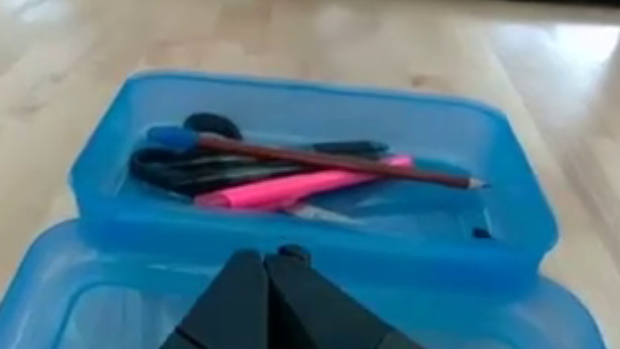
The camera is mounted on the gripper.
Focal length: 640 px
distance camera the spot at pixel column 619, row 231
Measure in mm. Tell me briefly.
Its depth is about 363 millimeters.
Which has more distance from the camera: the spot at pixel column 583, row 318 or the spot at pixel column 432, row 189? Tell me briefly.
The spot at pixel column 432, row 189, it's more distant.
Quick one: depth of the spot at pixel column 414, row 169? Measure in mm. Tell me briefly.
368 millimeters or so.
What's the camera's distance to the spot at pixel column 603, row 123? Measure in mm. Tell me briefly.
Roughly 464 millimeters from the viewpoint.
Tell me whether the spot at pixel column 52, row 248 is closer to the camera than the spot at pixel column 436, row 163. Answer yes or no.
Yes
